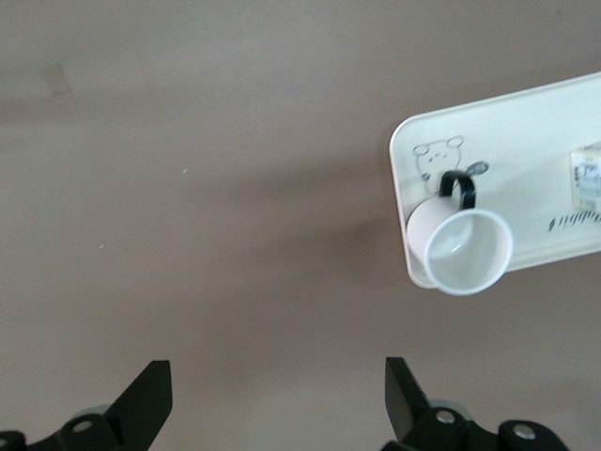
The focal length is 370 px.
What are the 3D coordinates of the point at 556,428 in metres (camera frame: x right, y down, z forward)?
(0.397, 0.313, 0.568)

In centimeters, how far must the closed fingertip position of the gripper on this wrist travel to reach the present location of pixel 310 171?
29.6

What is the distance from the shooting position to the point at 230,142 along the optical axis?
0.42 meters

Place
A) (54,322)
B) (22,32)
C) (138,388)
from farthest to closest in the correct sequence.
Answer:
(54,322)
(22,32)
(138,388)

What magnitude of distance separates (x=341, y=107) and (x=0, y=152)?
0.39 metres

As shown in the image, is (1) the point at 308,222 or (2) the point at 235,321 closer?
(1) the point at 308,222

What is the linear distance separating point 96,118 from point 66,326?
0.915ft

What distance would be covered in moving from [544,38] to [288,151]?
30.5 centimetres

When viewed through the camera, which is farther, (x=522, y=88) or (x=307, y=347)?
(x=307, y=347)

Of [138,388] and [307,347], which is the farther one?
[307,347]

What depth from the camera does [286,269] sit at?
46.7 cm

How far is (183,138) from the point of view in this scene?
41.3 centimetres

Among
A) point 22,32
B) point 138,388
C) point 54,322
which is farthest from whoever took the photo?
point 54,322

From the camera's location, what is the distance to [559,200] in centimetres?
45.1

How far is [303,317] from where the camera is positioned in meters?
0.49

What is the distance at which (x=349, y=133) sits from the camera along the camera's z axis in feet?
1.37

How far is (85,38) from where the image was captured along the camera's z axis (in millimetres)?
378

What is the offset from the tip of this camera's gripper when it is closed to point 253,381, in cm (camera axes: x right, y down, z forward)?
(-6.2, 15.6, 35.5)

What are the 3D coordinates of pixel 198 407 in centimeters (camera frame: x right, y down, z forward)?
(-15.4, 26.1, 53.0)

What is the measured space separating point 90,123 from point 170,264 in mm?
186

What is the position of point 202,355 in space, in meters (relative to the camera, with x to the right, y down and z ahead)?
(-0.140, 0.175, 0.503)

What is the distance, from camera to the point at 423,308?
0.49m

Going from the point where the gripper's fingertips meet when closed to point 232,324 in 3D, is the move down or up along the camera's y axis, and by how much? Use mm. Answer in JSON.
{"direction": "down", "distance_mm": 66}

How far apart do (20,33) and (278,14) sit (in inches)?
10.54

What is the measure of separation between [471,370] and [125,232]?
0.51m

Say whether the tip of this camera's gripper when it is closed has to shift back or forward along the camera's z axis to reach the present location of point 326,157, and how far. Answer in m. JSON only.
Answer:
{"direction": "forward", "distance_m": 0.261}

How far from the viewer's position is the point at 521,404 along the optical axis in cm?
54.9
